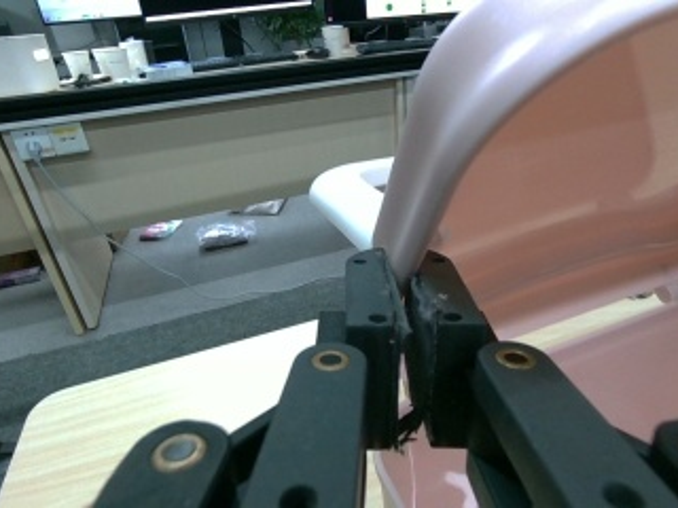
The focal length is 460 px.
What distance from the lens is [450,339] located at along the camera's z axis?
0.078 metres

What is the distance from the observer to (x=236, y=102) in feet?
4.515

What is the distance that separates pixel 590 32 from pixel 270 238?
2021 mm

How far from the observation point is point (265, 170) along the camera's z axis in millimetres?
1508

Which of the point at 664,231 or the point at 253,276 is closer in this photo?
the point at 664,231

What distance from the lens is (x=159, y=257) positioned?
78.08 inches

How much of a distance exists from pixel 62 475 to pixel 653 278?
1.263 ft

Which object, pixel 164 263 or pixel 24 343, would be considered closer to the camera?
pixel 24 343

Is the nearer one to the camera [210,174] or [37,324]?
[210,174]

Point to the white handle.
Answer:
[352, 195]

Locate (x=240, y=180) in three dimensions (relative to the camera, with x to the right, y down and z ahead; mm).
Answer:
(-317, -237, 1502)

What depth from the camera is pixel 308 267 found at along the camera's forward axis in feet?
5.890

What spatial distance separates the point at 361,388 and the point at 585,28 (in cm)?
6.6

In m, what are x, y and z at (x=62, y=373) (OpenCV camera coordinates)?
(-0.808, 0.350, 1.369)

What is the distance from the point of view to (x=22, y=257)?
191.8 centimetres

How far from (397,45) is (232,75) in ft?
1.929

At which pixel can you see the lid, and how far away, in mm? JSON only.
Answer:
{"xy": [587, 136], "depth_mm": 178}

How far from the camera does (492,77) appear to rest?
0.255 ft

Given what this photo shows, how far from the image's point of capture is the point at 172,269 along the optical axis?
1.875 m
